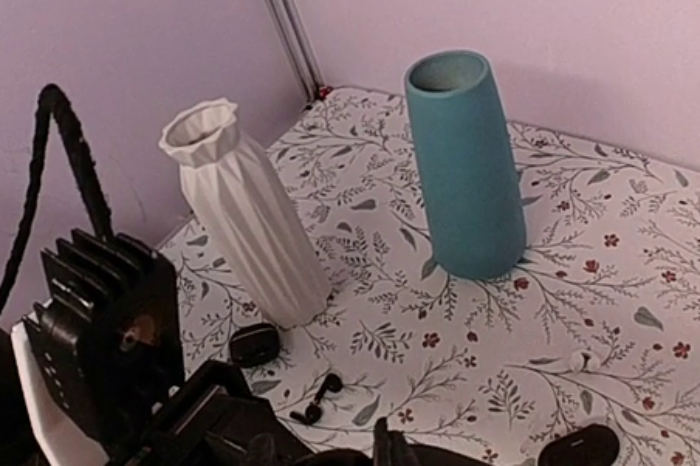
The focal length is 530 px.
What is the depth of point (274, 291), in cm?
49.7
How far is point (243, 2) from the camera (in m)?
0.77
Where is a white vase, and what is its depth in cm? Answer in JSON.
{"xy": [233, 188], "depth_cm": 41.8}
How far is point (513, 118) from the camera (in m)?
0.67
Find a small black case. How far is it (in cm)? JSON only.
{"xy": [253, 346], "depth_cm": 50.9}
